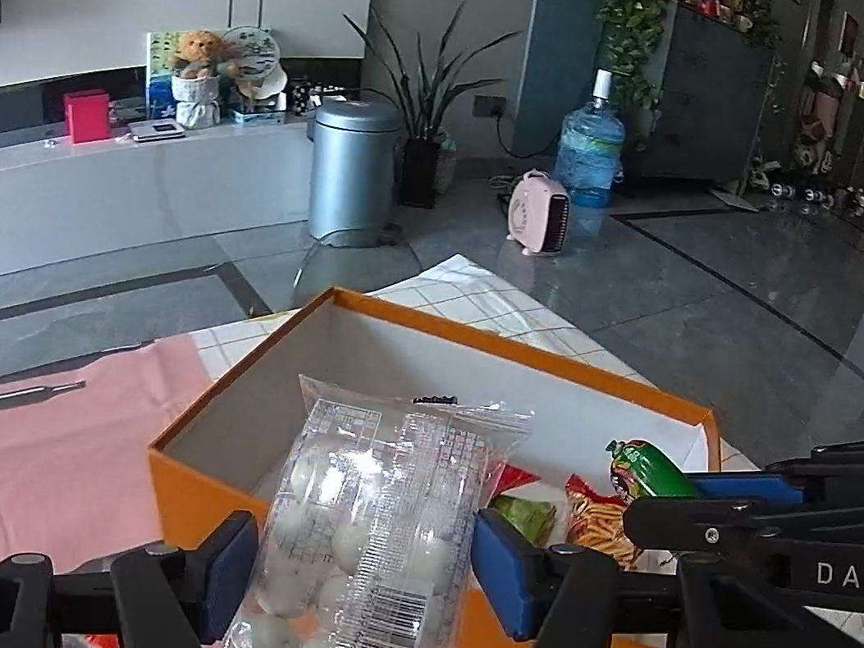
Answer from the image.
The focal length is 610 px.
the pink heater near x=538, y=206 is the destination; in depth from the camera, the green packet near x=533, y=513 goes farther
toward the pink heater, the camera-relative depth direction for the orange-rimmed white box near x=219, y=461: farther
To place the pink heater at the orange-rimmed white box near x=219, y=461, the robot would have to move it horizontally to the left in the image.
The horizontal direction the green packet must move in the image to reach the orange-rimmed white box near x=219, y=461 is left.
